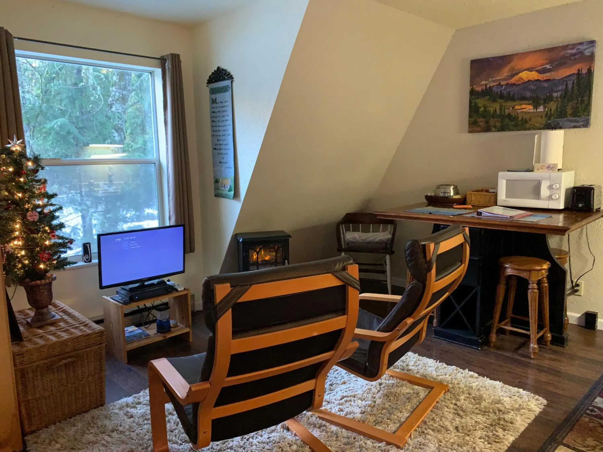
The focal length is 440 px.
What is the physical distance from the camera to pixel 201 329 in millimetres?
3506

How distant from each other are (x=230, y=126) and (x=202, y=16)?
836mm

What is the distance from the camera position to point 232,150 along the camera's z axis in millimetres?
3391

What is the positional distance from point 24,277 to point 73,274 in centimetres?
94

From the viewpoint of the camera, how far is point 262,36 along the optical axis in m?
2.95

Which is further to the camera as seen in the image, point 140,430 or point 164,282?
point 164,282

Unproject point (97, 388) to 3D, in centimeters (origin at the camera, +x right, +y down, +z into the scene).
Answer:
(-111, 88, 240)

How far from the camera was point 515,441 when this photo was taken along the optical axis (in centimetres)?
207

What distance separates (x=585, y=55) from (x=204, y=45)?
2807 millimetres

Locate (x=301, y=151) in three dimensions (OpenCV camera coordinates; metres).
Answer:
(0.00, -0.58, 3.47)

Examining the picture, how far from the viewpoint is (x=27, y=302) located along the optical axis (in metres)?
2.99

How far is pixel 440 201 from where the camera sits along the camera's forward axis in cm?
353

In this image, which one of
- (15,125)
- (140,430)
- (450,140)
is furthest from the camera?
(450,140)

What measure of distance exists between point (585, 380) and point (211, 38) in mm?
3445

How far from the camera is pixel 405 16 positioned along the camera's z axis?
10.3 ft

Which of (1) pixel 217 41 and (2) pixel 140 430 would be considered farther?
(1) pixel 217 41

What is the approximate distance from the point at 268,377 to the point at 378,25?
2.50 meters

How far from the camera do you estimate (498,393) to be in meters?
2.46

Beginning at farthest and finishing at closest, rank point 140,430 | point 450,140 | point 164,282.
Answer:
point 450,140, point 164,282, point 140,430

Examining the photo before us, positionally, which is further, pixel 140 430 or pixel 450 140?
pixel 450 140

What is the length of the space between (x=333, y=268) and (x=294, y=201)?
2.45m

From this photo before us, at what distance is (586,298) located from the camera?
3.36 metres

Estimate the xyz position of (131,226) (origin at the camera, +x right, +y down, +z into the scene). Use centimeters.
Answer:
(-141, 0, 367)
